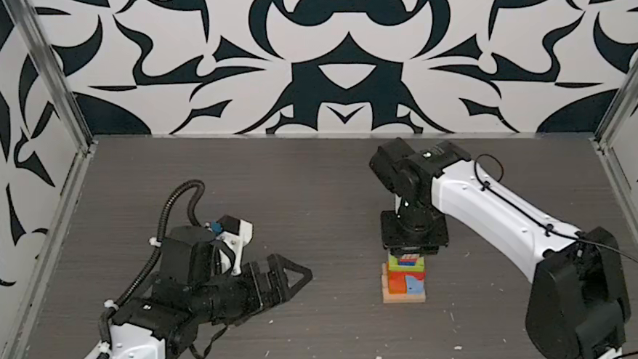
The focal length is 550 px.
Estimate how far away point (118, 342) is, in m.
0.56
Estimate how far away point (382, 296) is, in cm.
98.1
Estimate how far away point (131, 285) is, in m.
0.66
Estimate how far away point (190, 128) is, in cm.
126.5
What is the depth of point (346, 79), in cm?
117.1
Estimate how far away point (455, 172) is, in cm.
68.2
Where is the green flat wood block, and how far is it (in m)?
(394, 263), 0.941 m
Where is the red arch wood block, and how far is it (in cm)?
(397, 281), 97.1 cm
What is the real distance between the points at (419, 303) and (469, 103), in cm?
49.3
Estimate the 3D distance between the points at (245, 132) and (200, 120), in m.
0.11
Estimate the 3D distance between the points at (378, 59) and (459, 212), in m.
0.56
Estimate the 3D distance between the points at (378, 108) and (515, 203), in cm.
64.7
